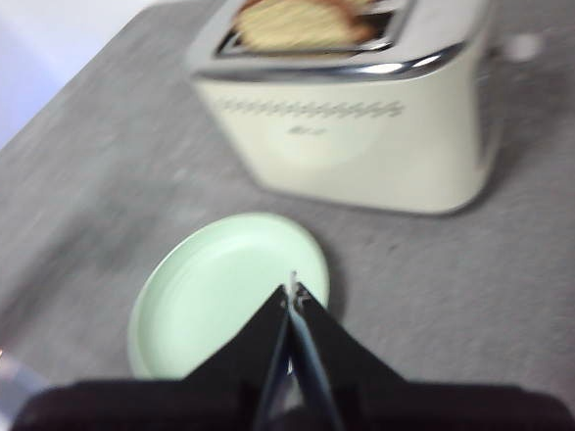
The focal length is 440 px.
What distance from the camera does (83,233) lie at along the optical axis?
589 mm

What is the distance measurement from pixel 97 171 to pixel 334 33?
0.477 m

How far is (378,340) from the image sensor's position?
1.201 feet

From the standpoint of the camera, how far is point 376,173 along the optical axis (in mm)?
383

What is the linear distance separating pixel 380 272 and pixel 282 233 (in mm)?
106

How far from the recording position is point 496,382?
320 mm

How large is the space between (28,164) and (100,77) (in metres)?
0.228

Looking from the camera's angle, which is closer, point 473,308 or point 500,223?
point 473,308

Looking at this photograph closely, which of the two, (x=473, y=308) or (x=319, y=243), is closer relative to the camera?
(x=473, y=308)

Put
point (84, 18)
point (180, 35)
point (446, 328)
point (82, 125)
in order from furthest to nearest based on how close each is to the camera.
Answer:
point (84, 18), point (180, 35), point (82, 125), point (446, 328)

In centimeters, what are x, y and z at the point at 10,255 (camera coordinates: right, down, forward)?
(-38.0, 5.4, 61.4)

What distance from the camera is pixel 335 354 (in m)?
0.090

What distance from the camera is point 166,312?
1.485 ft

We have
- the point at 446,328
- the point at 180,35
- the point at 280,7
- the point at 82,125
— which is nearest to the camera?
the point at 280,7

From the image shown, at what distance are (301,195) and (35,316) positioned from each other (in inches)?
13.49

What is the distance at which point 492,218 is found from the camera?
39.9 cm

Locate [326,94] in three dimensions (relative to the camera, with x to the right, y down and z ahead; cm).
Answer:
(2.9, -9.0, 32.8)

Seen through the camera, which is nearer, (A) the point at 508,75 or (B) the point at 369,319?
(B) the point at 369,319

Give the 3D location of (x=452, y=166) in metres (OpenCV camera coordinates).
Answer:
(0.132, -0.040, 0.354)

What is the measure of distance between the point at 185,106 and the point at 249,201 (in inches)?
10.33

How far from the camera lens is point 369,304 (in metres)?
0.387

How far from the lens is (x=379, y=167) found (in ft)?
1.232

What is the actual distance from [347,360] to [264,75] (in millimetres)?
294
